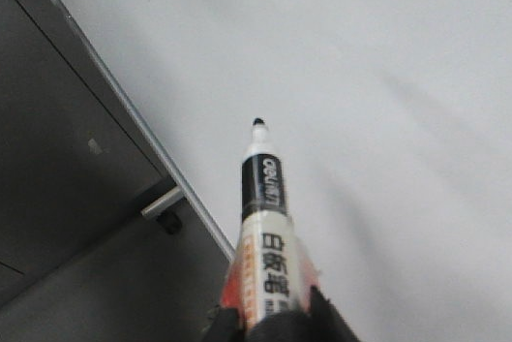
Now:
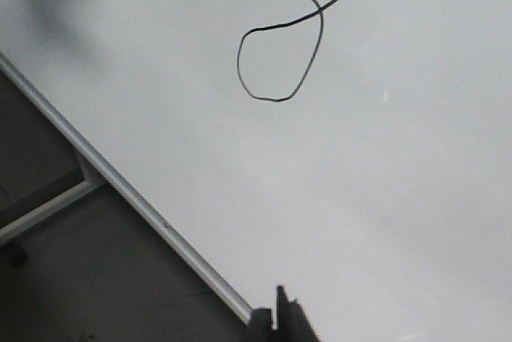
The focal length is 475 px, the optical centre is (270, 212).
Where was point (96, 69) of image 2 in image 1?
[188, 107]
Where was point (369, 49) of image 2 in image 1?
out of view
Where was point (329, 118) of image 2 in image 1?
[451, 239]
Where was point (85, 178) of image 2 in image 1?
hidden
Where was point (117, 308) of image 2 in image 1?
hidden
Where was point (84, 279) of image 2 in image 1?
hidden
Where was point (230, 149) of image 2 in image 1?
[324, 235]
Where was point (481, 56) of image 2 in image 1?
out of view
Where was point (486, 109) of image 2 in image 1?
out of view
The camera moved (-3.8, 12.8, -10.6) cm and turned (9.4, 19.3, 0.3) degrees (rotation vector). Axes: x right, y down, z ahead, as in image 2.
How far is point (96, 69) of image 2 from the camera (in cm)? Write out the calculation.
Same point in image 1: (188, 107)
Lens distortion: small
Corrected for the turn = (188, 107) rotated by (-9.4, -19.3, -0.3) degrees = (9, 180)
Shift in y = 180 - 69 = 111 px
Pixels from centre = 180 - 212 = -32 px
Depth = (focal length * move down - pixels from centre * move ahead) / shift = (475 * 12.8 - (-32) * (-10.6)) / 111 = (6080 - 339.2) / 111 = 5740.8 / 111 = 51.7 cm
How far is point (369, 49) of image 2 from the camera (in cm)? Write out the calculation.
Same point in image 1: out of view, so can't triangulate
Depth: about 33.9 cm
